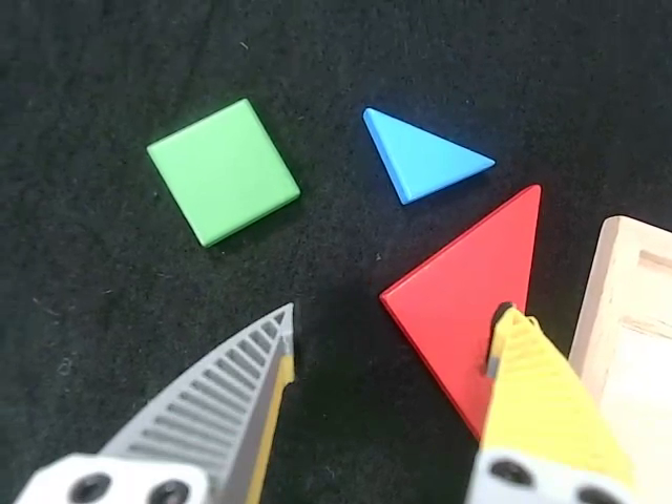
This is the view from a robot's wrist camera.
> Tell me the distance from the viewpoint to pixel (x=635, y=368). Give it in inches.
6.5
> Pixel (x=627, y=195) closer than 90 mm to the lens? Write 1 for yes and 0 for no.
0
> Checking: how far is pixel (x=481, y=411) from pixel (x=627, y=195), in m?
0.097
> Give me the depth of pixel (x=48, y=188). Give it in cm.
15.1
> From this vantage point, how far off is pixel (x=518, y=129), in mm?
173
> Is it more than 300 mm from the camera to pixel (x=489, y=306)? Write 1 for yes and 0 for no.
0
